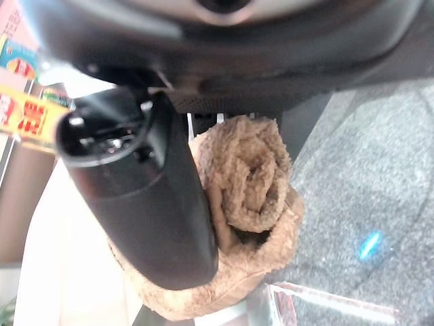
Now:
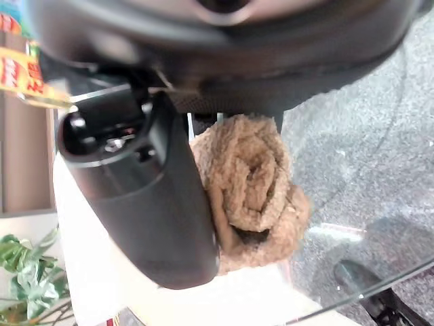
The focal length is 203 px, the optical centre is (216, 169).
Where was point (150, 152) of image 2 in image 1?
moved
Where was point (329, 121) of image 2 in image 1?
[361, 185]
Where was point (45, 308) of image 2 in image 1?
out of view
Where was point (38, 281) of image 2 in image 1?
out of view
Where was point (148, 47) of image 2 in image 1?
on the gripper
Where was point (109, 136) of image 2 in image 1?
on the gripper
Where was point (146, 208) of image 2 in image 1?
on the gripper
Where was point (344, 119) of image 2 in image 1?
[379, 183]
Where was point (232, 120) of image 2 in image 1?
moved
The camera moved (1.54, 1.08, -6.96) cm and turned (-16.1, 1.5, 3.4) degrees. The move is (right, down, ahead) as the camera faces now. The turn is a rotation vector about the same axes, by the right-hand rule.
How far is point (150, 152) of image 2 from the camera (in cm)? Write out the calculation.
Same point in image 1: it moved, so can't triangulate
Depth ~ 5.4 cm
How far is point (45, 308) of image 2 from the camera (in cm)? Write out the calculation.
Same point in image 1: out of view, so can't triangulate
Depth ~ 90.4 cm
